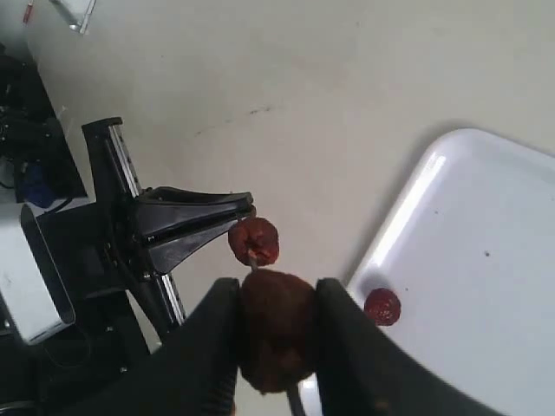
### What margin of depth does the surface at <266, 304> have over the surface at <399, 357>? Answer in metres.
Around 0.027 meters.

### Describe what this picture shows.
A dark gripper in the foreground holds a reddish-brown, date-like item, while a second black gripper at the left reaches toward another one, with a white tray to the right on a pale surface.

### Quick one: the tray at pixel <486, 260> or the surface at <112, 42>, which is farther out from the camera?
The surface at <112, 42>.

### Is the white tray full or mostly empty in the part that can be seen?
The visible part of the white tray is mostly empty.

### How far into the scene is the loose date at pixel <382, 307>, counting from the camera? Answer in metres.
Around 0.296 meters.

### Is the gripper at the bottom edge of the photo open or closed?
Closed around an object

